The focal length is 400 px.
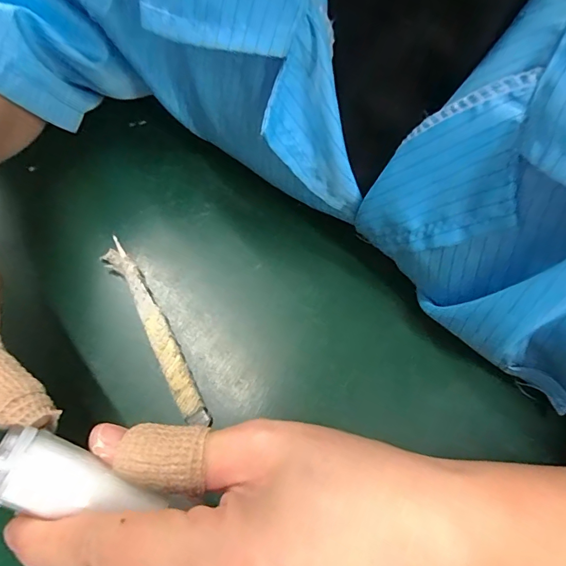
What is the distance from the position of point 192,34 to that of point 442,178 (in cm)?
11.5

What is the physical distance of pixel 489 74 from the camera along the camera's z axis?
0.451 ft

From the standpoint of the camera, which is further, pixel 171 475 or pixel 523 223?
pixel 523 223

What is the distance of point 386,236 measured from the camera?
20.3cm

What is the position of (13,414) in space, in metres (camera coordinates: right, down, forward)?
(-0.078, 0.039, 0.113)

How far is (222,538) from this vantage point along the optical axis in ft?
0.28

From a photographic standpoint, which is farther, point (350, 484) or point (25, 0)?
point (25, 0)

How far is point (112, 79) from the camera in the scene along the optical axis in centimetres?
26.0

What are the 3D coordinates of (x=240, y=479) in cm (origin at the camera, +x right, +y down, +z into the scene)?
(-1.3, 5.9, 11.5)

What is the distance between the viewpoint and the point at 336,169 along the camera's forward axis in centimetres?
19.2

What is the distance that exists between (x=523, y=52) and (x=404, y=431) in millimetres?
194

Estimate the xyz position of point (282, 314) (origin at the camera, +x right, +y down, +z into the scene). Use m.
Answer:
(0.000, 0.021, 0.253)

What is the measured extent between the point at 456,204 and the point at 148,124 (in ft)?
0.76

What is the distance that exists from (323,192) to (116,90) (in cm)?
16.7

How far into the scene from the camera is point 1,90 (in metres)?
0.21

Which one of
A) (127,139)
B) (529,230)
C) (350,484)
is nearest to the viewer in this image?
(350,484)

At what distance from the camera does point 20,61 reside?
0.708 ft

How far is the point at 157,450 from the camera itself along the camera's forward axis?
11.9 cm

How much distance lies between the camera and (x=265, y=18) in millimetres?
168

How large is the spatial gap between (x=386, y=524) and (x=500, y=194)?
0.12 m

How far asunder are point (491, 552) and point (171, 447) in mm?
100

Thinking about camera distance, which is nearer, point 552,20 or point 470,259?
point 552,20

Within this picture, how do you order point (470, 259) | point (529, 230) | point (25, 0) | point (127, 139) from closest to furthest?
point (529, 230) < point (470, 259) < point (25, 0) < point (127, 139)
